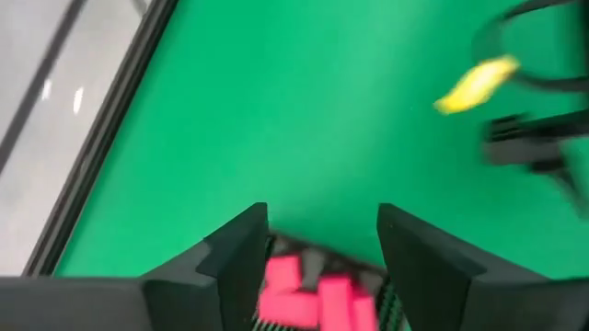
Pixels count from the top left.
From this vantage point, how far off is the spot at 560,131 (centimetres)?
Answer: 21.7cm
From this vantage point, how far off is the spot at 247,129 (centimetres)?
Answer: 34.9cm
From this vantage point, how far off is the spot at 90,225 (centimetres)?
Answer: 36.1cm
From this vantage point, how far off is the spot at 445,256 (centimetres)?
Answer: 6.6cm
